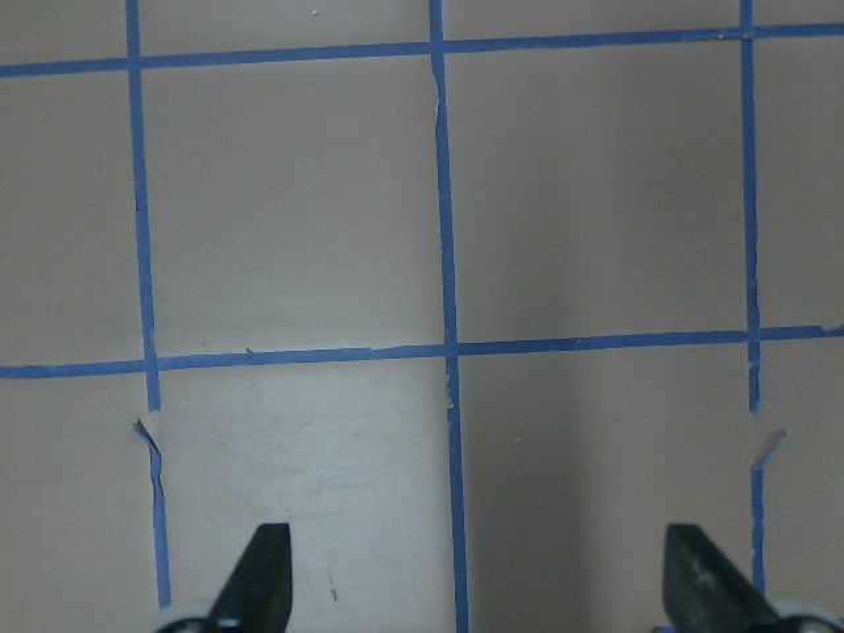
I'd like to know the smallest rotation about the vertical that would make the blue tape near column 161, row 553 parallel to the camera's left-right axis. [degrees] 84°
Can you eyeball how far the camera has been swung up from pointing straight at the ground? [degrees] 2°
